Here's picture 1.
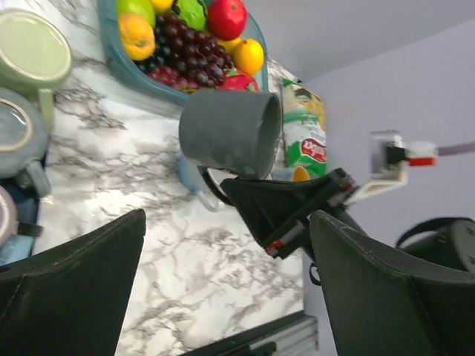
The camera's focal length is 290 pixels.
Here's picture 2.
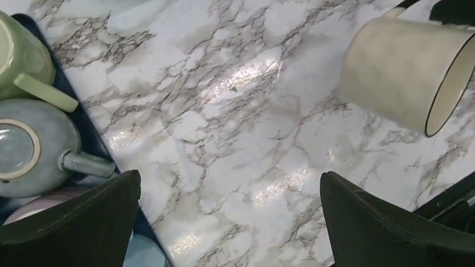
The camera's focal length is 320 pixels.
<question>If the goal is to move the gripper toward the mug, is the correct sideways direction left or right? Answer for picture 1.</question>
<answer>left</answer>
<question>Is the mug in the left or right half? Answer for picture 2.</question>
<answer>right</answer>
